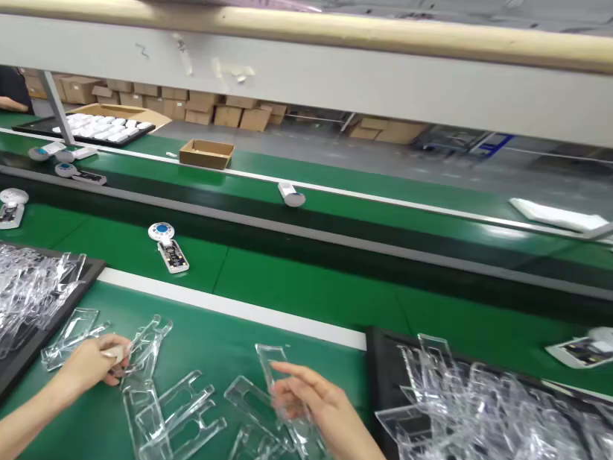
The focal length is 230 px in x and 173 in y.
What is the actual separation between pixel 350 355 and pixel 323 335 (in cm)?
6.0

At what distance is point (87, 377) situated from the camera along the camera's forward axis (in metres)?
0.204

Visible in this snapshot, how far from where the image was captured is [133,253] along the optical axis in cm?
46.3

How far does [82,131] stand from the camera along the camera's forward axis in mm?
765

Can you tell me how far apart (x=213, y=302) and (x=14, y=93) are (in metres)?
1.692

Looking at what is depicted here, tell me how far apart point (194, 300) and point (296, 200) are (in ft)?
1.784

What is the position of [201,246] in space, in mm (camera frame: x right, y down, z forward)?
(-253, 58, 559)

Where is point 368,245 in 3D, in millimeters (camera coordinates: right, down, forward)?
(151, 53, 775)

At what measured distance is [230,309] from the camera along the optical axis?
45.4cm

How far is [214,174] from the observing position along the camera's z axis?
3.136 ft

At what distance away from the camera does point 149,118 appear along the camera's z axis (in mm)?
1208

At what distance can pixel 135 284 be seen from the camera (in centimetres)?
39.3

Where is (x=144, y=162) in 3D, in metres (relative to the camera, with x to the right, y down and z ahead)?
(-0.654, -0.396, 0.824)

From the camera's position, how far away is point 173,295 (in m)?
0.413

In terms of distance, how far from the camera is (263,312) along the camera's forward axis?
48.7 cm

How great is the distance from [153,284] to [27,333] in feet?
0.758
